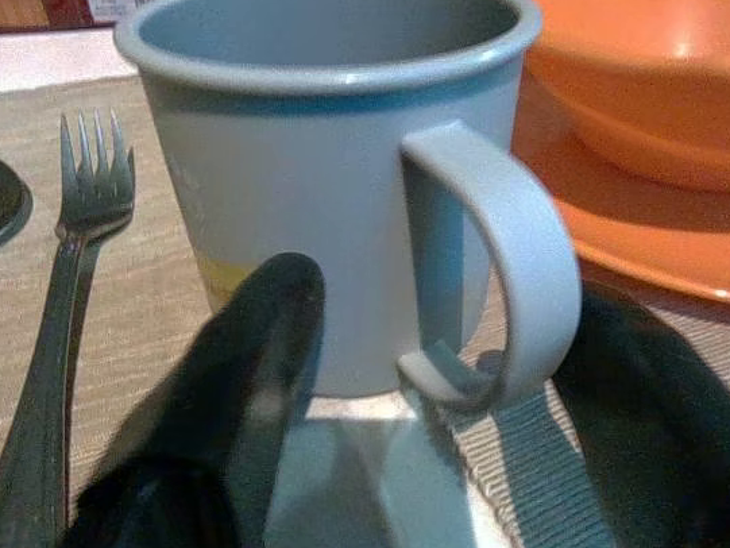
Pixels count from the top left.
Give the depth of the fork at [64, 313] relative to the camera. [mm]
161 millimetres

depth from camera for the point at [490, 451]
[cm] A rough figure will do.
12 centimetres

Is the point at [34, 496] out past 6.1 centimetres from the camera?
yes

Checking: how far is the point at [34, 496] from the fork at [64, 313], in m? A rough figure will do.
0.06 metres

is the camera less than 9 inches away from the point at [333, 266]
yes

